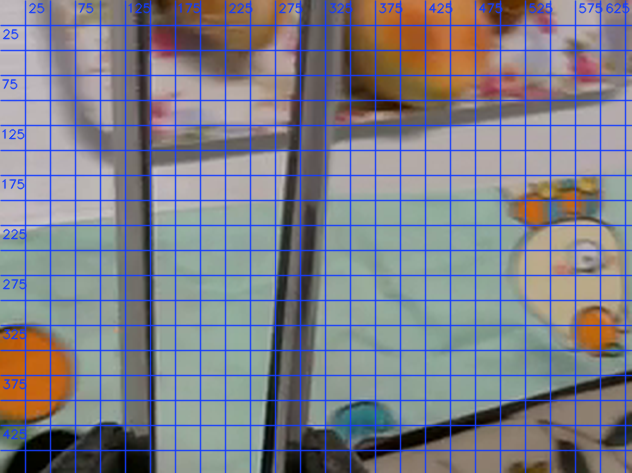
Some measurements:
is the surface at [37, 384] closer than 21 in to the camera yes
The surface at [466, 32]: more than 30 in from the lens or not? no
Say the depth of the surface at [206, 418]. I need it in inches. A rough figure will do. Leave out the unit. 13
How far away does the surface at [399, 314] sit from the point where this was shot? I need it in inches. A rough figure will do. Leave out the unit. 15
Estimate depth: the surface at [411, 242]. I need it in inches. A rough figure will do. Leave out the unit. 16
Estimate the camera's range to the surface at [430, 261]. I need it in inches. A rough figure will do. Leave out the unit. 16
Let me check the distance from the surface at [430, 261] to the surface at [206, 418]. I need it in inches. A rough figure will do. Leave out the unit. 5
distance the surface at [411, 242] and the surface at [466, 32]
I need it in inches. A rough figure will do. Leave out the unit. 3
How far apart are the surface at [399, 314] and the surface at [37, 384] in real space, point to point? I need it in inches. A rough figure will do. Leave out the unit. 6
